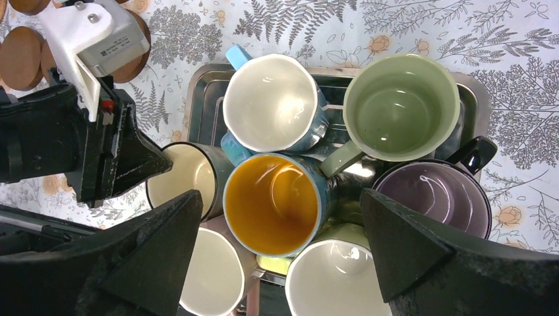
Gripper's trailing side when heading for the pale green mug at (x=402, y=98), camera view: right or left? left
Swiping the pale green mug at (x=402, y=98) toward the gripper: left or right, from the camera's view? left
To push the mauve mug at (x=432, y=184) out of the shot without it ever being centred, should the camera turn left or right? left
